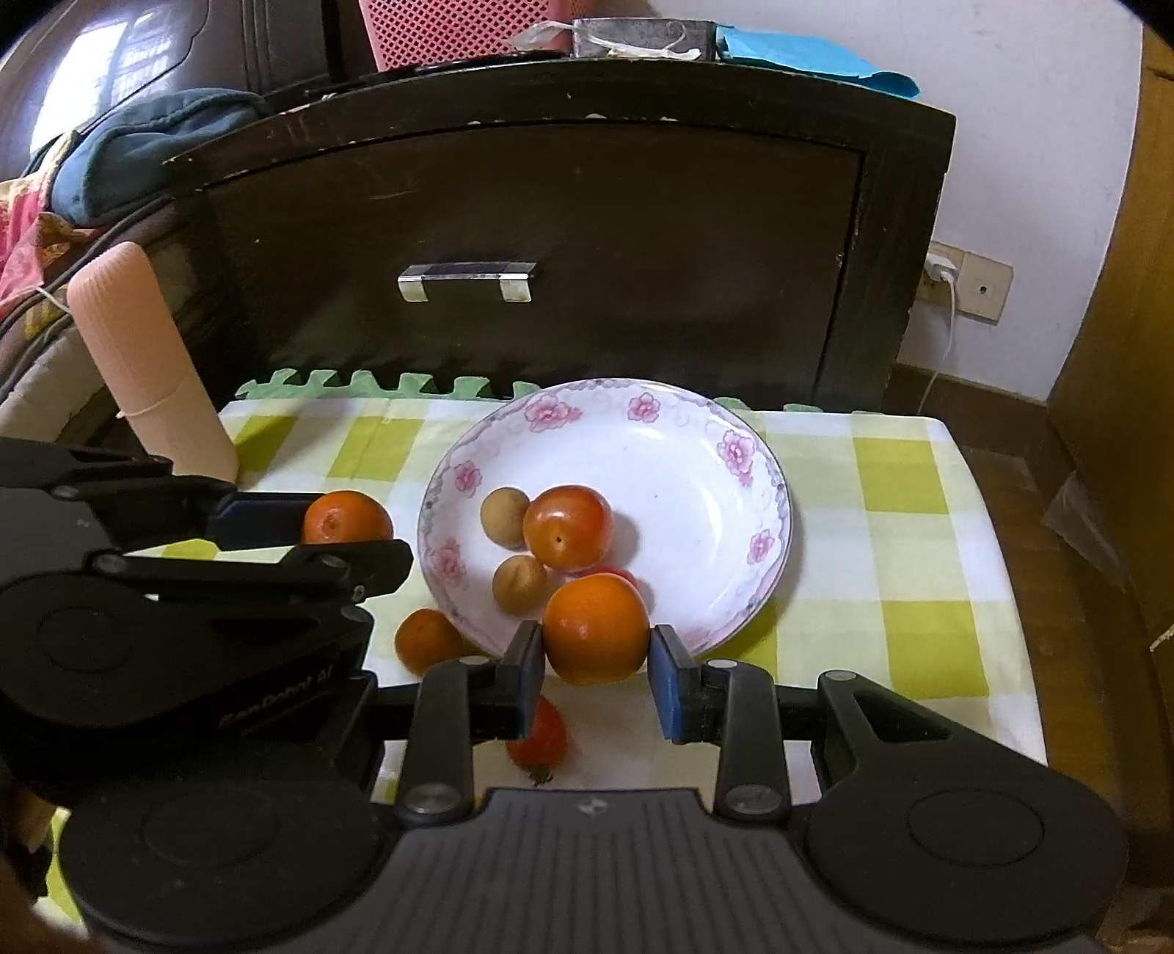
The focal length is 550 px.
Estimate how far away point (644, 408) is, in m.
0.32
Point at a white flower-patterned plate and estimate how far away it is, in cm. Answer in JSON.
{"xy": [695, 488], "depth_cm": 29.4}
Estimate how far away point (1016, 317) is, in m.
0.57
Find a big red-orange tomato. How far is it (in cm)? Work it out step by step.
Location: (569, 525)
Edge pixels: (522, 529), (613, 529)
Size in pixels = 613 - 522 = 91 px
Actual size: about 4.2 cm
Depth = focal length * actual size / size in pixels = 550 * 4.2 / 91 = 25.4 cm
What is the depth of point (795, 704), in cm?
8.8
